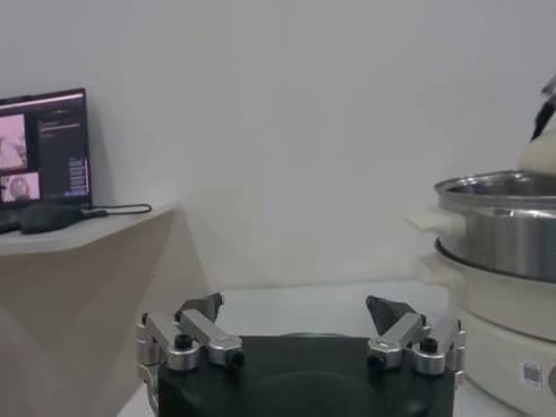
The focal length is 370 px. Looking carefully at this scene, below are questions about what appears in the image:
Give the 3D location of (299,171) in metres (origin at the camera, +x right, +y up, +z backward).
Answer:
(0.044, 0.075, -0.766)

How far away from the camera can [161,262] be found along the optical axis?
0.843 metres

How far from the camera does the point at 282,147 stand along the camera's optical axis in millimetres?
767

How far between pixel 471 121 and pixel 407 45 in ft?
0.618

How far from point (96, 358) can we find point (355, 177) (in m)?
0.745

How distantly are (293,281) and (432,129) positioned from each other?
41.1cm

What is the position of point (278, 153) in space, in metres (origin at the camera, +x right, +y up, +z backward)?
(0.000, 0.113, -0.770)

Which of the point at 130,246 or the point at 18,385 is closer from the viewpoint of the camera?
the point at 130,246

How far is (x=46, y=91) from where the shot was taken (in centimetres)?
84.7

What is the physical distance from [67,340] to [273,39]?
2.773 feet

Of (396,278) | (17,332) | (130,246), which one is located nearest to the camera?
(396,278)

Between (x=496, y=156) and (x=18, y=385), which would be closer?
(x=496, y=156)

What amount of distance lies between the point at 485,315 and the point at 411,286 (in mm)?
341

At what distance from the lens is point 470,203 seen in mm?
363

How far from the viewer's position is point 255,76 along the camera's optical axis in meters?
0.760

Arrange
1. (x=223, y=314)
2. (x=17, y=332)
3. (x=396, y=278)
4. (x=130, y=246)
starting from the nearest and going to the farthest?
1. (x=223, y=314)
2. (x=396, y=278)
3. (x=130, y=246)
4. (x=17, y=332)

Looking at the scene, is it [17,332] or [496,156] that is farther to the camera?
[17,332]

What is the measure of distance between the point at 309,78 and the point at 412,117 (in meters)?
0.215

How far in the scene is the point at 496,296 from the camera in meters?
0.355

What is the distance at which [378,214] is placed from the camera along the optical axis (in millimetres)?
748

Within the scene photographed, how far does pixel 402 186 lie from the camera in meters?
0.733

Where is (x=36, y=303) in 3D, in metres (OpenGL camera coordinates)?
(-0.588, -0.230, -0.905)

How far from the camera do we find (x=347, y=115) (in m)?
0.736
